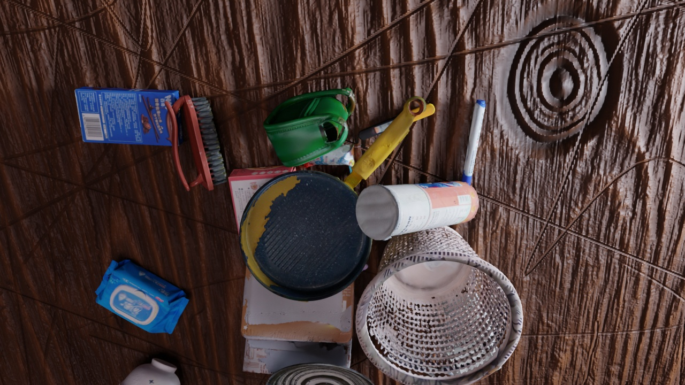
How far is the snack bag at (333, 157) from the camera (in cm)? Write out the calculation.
Edges: (297, 166), (354, 164)
Physical span ≈ 8.9 cm
Span in pixels = sqrt((354 - 297)^2 + (166 - 164)^2) = 57 px
Focal length ≈ 490 px
Depth = focal length * physical span / span in pixels = 490 * 8.9 / 57 = 76.5 cm
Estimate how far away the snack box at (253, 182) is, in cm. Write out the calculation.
Edges: (294, 167), (237, 227)
Physical span ≈ 13.6 cm
Span in pixels = sqrt((294 - 237)^2 + (227 - 167)^2) = 83 px
Depth = focal length * physical span / span in pixels = 490 * 13.6 / 83 = 80.3 cm
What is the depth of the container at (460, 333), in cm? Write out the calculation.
Edges: (464, 288), (464, 375)
Physical span ≈ 14.8 cm
Span in pixels = 375 - 288 = 87 px
Depth = focal length * physical span / span in pixels = 490 * 14.8 / 87 = 83.4 cm
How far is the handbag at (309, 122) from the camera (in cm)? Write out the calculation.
Edges: (268, 138), (355, 96)
Physical span ≈ 13.8 cm
Span in pixels = sqrt((355 - 268)^2 + (138 - 96)^2) = 97 px
Depth = focal length * physical span / span in pixels = 490 * 13.8 / 97 = 69.7 cm
